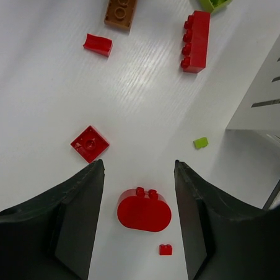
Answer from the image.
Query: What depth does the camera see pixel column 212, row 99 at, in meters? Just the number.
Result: 0.308
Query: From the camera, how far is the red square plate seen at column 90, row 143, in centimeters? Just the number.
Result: 28.3
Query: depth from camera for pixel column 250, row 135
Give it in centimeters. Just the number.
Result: 31.4
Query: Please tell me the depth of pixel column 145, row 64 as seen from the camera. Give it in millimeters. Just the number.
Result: 299
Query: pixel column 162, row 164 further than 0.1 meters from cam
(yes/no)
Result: yes
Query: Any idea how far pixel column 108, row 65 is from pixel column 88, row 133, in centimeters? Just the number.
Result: 8.8
